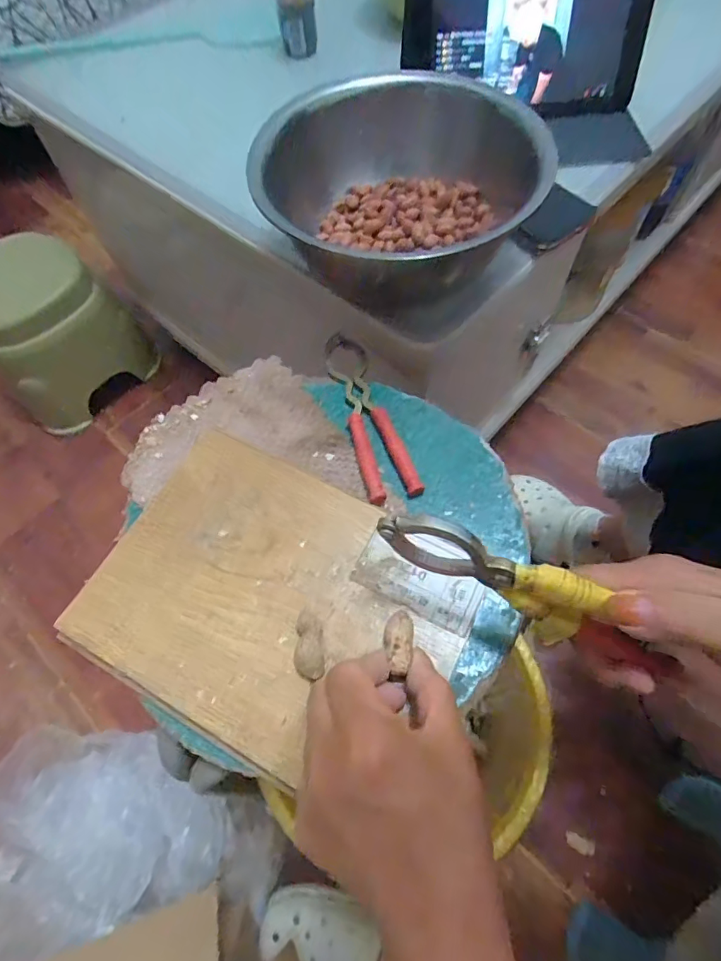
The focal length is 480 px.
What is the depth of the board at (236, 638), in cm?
30.4
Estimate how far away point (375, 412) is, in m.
0.36
